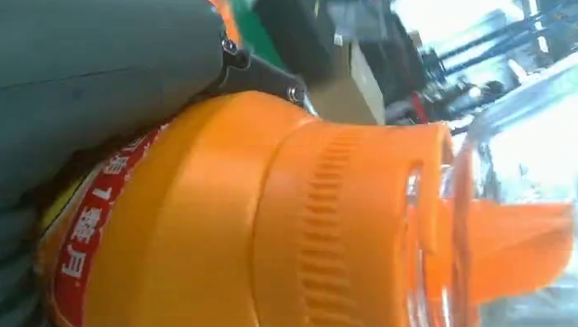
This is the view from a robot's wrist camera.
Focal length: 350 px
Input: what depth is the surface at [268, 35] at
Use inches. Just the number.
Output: 31.4
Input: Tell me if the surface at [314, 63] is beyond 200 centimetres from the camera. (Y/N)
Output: N
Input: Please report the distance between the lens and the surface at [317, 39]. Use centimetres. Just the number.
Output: 78.1
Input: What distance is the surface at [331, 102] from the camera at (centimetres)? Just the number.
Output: 83.2
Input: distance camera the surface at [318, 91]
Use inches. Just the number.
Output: 32.7
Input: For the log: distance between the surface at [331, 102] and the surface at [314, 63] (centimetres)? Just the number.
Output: 9.7
